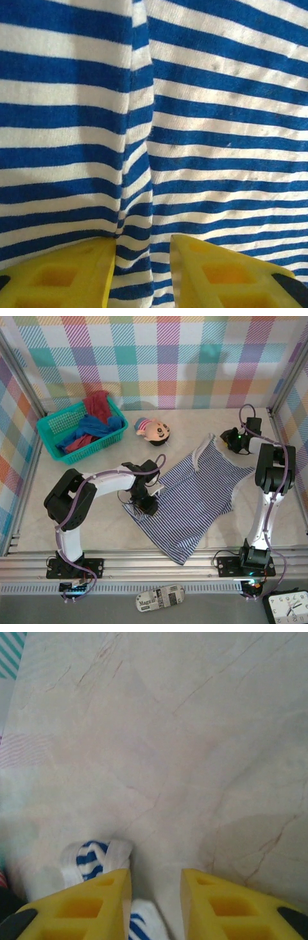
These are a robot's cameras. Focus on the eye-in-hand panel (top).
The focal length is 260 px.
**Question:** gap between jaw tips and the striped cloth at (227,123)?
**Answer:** 5.3 cm.

